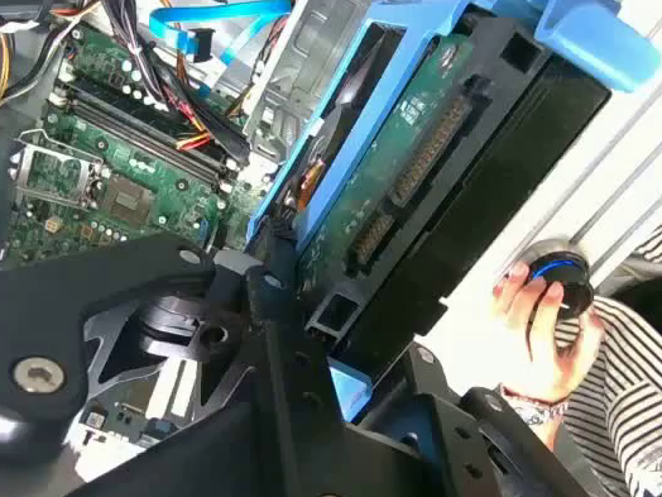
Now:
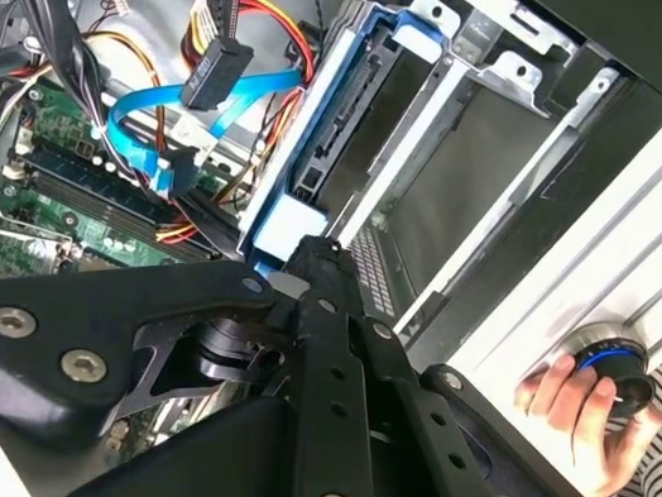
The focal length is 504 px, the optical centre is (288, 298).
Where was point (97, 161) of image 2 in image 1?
[127, 90]
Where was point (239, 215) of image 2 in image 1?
[243, 126]
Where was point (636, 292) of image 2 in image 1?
[578, 212]
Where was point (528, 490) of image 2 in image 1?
on the gripper
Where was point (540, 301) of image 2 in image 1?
hidden
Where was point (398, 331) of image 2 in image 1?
hidden
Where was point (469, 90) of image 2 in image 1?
hidden
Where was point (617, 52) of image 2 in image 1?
out of view
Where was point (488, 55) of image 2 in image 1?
out of view
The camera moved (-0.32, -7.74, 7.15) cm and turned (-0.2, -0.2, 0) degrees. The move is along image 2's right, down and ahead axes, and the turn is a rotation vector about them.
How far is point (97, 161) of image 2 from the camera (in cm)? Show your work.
Same point in image 1: (127, 90)
Lens distortion: small
With the camera's turn undone = (127, 90) rotated by (0.2, 0.2, 0) degrees = (129, 88)
Disparity in y = 88 - 161 = -73 px
Pixels from centre = 88 - 298 = -210 px
Depth = (focal length × move down - pixels from centre × move ahead) / disparity = (504 × (-7.74) - (-210) × 7.15) / (-73) = (-3900.96 - (-1501.5)) / (-73) = -2399.46 / (-73) = 32.9 cm
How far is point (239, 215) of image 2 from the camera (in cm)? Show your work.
Same point in image 1: (243, 126)
Lens distortion: small
With the camera's turn undone = (243, 126) rotated by (0.2, 0.2, 0) degrees = (245, 124)
Disparity in y = 124 - 215 = -91 px
Pixels from centre = 124 - 298 = -174 px
Depth = (focal length × move down - pixels from centre × move ahead) / disparity = (504 × (-7.74) - (-174) × 7.15) / (-91) = (-3900.96 - (-1244.1)) / (-91) = -2656.86 / (-91) = 29.2 cm
